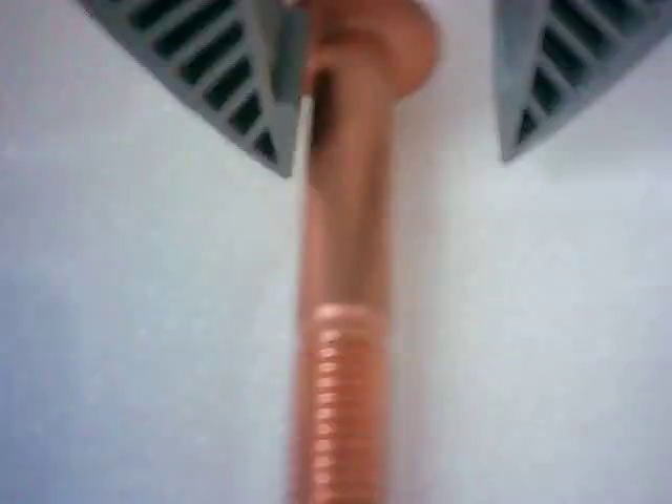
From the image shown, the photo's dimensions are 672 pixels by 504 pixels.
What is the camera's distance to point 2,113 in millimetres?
129

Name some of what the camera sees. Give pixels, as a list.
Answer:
- bolt (347, 273)
